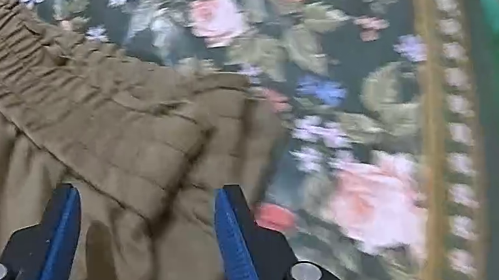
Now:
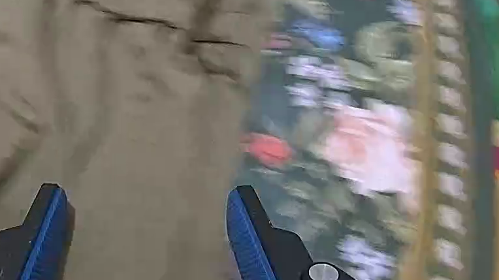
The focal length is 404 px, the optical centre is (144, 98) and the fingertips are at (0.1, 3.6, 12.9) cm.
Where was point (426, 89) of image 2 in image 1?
[434, 130]
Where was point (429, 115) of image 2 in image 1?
[438, 157]
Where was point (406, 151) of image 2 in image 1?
[414, 200]
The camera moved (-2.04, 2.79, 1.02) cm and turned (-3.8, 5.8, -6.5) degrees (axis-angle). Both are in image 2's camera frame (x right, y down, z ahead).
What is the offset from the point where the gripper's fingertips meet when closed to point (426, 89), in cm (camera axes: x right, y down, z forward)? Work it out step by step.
In image 1: (434, 130)
Lens distortion: significant, but it mostly cancels in the depth
Corrected for the turn = (434, 130) rotated by (3.8, -5.8, 6.5) degrees = (371, 130)
Parallax in x = 371 - 426 = -55 px
Pixels from centre = 371 - 144 = 227 px
Depth = (focal length * move right - pixels from centre * move ahead) / parallax = (404 * (-2.04) - 227 * 1.02) / (-55) = (-824.16 - 231.54) / (-55) = -1055.7 / (-55) = 19.2 cm
Right of the camera: about 16.3 cm
Down from the camera: about -0.5 cm
From the fingertips = (right, down, depth) - fingertips = (16.3, -0.5, 19.2) - (0.1, 3.6, 12.9) = (16.2, -4.1, 6.3) cm
Between the fingers? no
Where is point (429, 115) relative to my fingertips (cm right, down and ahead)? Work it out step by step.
In image 1: (438, 157)
Lens distortion: significant, but it mostly cancels in the depth
Corrected for the turn = (438, 157) rotated by (3.8, -5.8, 6.5) degrees = (371, 155)
Parallax in x = 371 - 429 = -58 px
Pixels from centre = 371 - 144 = 227 px
Depth = (focal length * move right - pixels from centre * move ahead) / parallax = (404 * (-2.04) - 227 * 1.02) / (-58) = (-824.16 - 231.54) / (-58) = -1055.7 / (-58) = 18.2 cm
Right of the camera: about 15.7 cm
Down from the camera: about 0.9 cm
From the fingertips = (right, down, depth) - fingertips = (15.7, 0.9, 18.2) - (0.1, 3.6, 12.9) = (15.6, -2.7, 5.3) cm
Between the fingers? no
